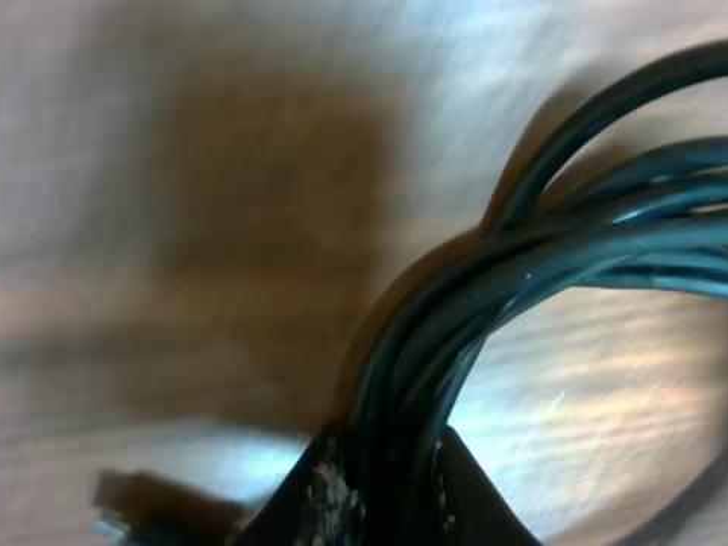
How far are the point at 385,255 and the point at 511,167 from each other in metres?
0.026

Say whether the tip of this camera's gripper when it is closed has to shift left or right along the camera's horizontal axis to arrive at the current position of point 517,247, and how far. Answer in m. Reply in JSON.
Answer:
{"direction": "right", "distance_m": 0.020}

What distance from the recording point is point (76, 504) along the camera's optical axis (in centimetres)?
9.7

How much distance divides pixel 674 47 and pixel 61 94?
9.5 cm

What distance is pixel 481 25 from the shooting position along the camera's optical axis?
0.242 feet

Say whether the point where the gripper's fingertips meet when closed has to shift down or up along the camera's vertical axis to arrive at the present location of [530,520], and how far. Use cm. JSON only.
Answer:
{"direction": "down", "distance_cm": 2.3}

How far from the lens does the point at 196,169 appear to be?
0.255ft

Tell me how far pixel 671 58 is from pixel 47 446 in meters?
0.127

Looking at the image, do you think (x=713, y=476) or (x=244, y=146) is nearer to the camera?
(x=244, y=146)

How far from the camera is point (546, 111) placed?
79 mm

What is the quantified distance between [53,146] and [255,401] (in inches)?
2.07

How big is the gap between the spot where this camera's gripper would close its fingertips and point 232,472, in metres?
0.032

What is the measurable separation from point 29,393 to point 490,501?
0.259 ft

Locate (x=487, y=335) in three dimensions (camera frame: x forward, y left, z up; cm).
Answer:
(8.5, -2.2, -1.1)

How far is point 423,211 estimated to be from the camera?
0.273ft

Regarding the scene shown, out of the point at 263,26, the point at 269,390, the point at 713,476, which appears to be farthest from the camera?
the point at 713,476

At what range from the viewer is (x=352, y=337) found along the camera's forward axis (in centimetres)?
9.0

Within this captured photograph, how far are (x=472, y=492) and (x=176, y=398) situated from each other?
0.055 meters

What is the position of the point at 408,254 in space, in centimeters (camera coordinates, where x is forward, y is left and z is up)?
(8.6, -0.8, 0.3)

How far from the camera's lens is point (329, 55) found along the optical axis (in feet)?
0.242

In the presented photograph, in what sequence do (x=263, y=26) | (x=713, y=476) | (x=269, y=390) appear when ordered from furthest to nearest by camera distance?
(x=713, y=476) > (x=269, y=390) > (x=263, y=26)

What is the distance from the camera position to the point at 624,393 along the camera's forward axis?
101mm

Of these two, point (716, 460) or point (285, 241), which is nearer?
point (285, 241)

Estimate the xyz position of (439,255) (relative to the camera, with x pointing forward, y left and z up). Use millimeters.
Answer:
(86, -13, 3)

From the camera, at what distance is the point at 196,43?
72mm

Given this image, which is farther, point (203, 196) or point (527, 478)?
point (527, 478)

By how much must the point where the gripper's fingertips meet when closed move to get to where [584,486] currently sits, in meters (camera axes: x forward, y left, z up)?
(0.014, -0.045, -0.015)
